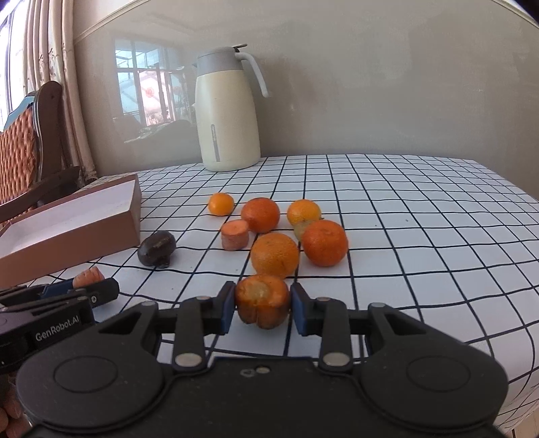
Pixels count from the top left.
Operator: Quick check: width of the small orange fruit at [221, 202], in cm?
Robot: 3.4 centimetres
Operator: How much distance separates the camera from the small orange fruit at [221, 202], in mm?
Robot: 316 millimetres
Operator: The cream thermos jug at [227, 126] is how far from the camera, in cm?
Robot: 47.4 centimetres
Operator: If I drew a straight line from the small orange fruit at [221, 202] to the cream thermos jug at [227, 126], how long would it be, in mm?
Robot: 234 millimetres
